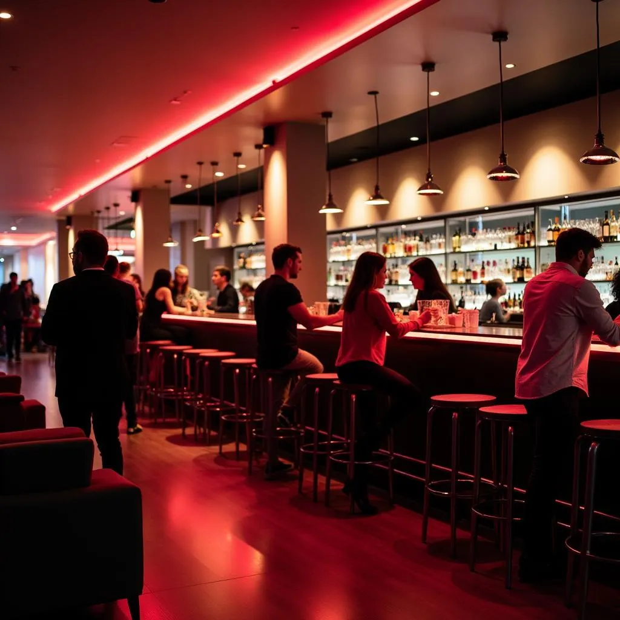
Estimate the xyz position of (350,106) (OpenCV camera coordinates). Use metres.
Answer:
(0.38, -1.92, 7.11)

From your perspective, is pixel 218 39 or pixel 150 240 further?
pixel 150 240

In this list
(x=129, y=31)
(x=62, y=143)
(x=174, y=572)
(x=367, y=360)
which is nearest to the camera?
(x=174, y=572)

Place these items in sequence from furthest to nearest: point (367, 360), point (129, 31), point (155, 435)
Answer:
1. point (155, 435)
2. point (129, 31)
3. point (367, 360)

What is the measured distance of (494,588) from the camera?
340cm

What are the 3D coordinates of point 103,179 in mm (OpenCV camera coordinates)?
(-3423, -2167, 12477)

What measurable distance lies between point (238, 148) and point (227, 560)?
625 centimetres

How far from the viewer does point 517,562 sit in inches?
147

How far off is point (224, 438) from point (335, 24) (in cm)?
383

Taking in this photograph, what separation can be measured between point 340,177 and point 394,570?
774 centimetres

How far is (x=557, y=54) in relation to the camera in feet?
18.3

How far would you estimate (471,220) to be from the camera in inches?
351

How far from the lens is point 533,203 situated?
7.84m

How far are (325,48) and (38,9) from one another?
2.20 metres

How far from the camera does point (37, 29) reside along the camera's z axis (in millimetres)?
5434

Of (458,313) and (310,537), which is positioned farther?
(458,313)

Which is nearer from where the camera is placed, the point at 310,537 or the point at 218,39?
the point at 310,537

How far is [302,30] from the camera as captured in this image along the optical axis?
562cm

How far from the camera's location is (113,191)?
12.6 m

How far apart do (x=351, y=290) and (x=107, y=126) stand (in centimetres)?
524

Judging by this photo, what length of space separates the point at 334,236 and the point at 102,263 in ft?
26.0

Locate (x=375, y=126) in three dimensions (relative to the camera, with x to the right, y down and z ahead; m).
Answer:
(0.73, -2.04, 8.37)

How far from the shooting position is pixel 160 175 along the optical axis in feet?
36.5
